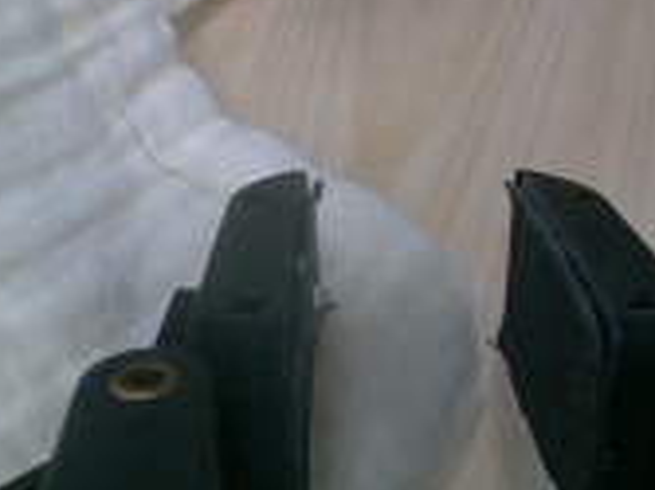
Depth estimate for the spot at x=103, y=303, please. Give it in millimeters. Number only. 120
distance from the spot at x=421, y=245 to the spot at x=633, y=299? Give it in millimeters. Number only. 35
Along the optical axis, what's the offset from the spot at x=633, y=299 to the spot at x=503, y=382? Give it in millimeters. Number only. 53
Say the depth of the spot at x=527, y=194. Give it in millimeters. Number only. 98
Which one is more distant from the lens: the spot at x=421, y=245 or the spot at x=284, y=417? spot at x=421, y=245
